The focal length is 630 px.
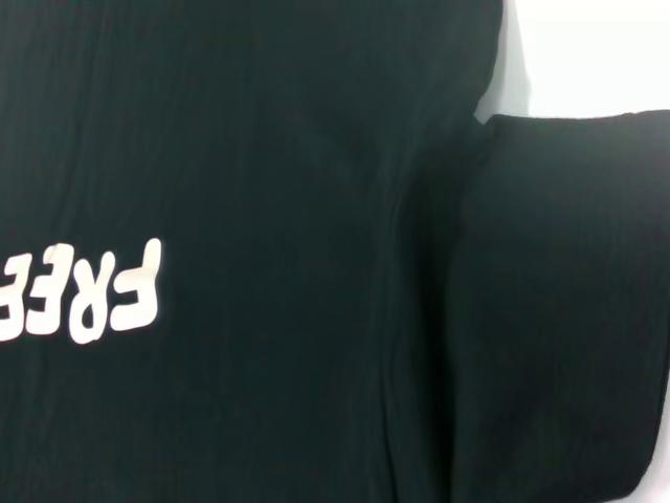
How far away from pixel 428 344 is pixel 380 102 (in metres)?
0.107

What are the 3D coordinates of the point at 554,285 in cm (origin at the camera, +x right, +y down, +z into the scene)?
(7.1, 1.1, 21.2)

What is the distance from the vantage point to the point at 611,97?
0.221m

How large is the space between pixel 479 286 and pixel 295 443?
0.314ft

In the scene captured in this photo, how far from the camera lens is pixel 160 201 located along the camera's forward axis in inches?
13.33

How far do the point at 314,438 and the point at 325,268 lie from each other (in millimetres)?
68

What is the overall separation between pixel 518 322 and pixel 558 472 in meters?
0.048

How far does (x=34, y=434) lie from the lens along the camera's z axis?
0.344m

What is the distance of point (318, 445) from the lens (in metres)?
0.245

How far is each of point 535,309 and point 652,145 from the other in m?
0.065

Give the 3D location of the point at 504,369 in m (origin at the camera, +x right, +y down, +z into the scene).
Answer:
(0.054, 0.039, 0.214)

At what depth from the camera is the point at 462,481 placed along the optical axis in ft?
0.691

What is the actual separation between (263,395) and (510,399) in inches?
4.15

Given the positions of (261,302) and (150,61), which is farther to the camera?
(150,61)

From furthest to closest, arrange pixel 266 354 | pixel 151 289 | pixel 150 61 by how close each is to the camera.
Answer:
1. pixel 150 61
2. pixel 151 289
3. pixel 266 354

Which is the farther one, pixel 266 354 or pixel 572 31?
pixel 266 354

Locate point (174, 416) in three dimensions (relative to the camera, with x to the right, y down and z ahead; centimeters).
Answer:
(-7.6, 7.5, 29.2)

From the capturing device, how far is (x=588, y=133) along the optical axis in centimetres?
22.1

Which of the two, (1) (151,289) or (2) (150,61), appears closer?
(1) (151,289)

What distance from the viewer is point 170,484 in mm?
282

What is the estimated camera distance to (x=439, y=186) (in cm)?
24.3

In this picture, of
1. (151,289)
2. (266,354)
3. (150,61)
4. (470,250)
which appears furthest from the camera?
(150,61)

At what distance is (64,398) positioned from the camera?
0.338m
